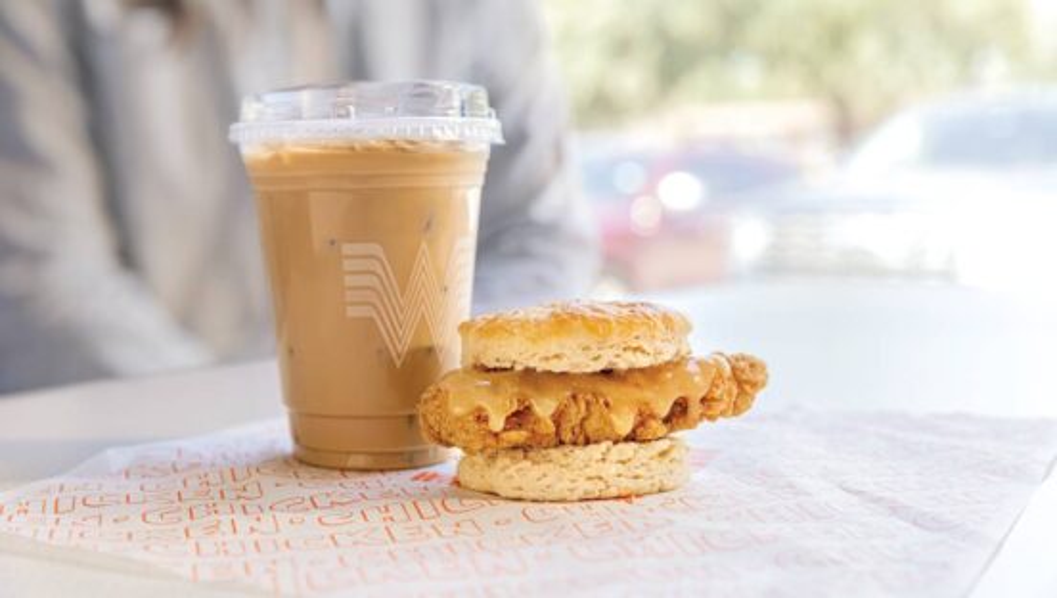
Next, the distance between the chicken biscuit sandwich near (581, 401) and the biscuit top half near (575, 338). Answer: Looks like 2.2 cm.
Tell me how far into the scene the biscuit bottom half near (577, 470) sits, measured from the camera. Answer: The depth is 67.9 cm.
From the viewpoint of this shot, is the fried chicken fillet near (588, 403) under 140 cm away? Answer: yep
Give the depth of the biscuit top half near (575, 338) relative to the camera. Answer: 67.6 cm.
camera to the chicken biscuit sandwich near (581, 401) distance pls Answer: That's 67.6 cm.
Guess how far the clear dome lid near (370, 114) is from the lens. Answer: About 72.8 cm.
How far back from the lens is the spot at pixel (272, 211)? Answer: 75.3 cm, roughly.
